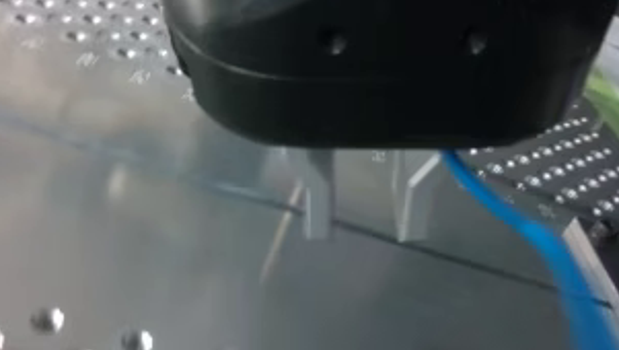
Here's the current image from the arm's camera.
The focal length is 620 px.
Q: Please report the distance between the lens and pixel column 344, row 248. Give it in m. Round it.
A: 0.20 meters
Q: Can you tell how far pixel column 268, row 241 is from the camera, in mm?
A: 188 millimeters
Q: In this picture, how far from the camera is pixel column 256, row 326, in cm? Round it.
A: 16 centimeters
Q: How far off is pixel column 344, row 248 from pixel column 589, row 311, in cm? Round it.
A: 9 centimeters
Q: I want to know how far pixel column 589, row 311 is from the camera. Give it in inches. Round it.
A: 9 inches
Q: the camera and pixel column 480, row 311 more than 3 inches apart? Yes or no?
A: Yes
